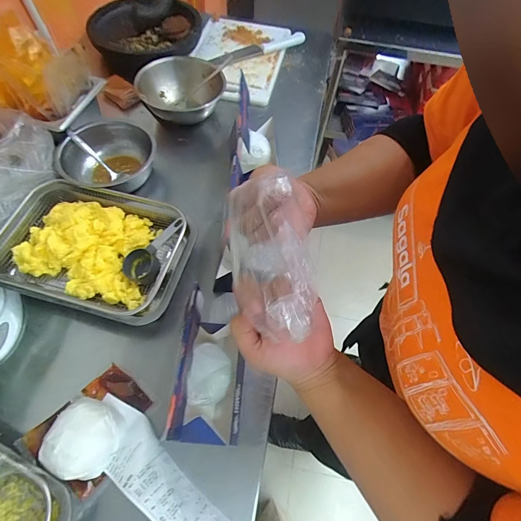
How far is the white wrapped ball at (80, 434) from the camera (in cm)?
43.0
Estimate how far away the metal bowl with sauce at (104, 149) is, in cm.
67.0
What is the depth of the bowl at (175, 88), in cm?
76.3
